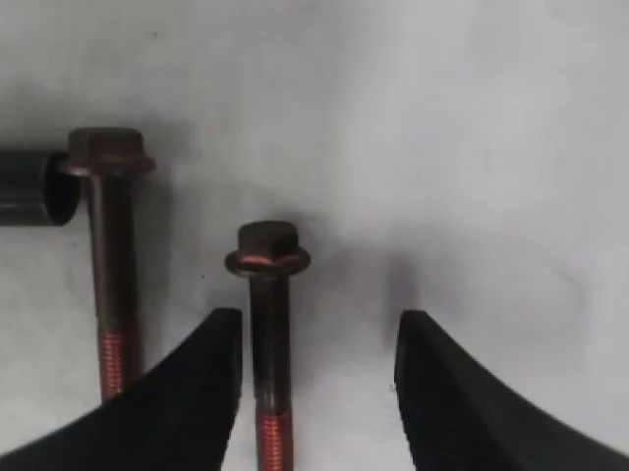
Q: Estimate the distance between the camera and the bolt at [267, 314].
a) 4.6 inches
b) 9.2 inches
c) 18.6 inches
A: a
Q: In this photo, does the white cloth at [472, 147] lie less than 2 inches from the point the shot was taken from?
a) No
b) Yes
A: a
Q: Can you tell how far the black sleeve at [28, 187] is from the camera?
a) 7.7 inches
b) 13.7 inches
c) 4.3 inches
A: c
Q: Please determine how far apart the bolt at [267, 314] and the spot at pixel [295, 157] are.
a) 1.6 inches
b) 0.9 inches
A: a
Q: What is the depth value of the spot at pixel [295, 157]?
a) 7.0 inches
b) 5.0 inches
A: b
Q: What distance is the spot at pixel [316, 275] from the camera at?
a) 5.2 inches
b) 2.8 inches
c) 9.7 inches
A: a
